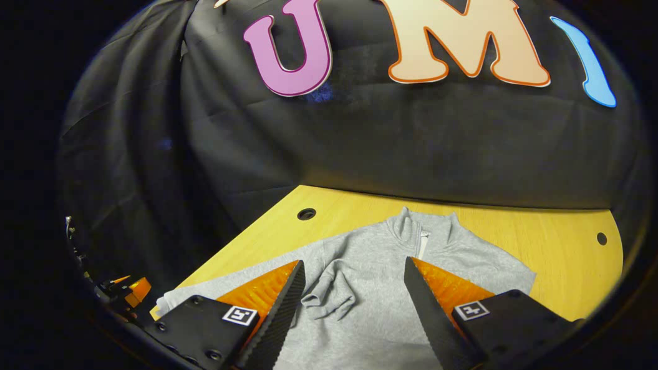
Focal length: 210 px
[request] Which object, the point at <309, 68> or the grey garment at <385, 300>, has more distance to the camera? Reply in plain English.
[reply] Of the two, the point at <309, 68> and the grey garment at <385, 300>, the farther is the point at <309, 68>.
[request] What depth does the camera see the point at <357, 133> at? Reply in plain English.
[reply] The point at <357, 133> lies at roughly 469 mm from the camera.
[request] If I drew a straight line from the booth wall at <390, 138> to the grey garment at <385, 300>, how long would it be? Reply in plain English.
[reply] The estimated distance from the grey garment at <385, 300> to the booth wall at <390, 138> is 384 mm.
[request] Do you think the booth wall at <390, 138> or the point at <330, 326> is closer to the camera? Reply in plain English.
[reply] Of the booth wall at <390, 138> and the point at <330, 326>, the one in front from the camera's view is the point at <330, 326>.
[request] Report the depth value at the point at <503, 187>. Reply in plain English.
[reply] From the lens, the point at <503, 187> is about 339 mm away.
[request] what is distance between the point at <384, 59> and the point at <458, 157>
Reply in plain English.
[reply] As the crow flies, the point at <384, 59> to the point at <458, 157> is 294 mm.
[request] The point at <384, 59> — depth? Reply in plain English.
[reply] The point at <384, 59> appears at a camera distance of 325 mm.
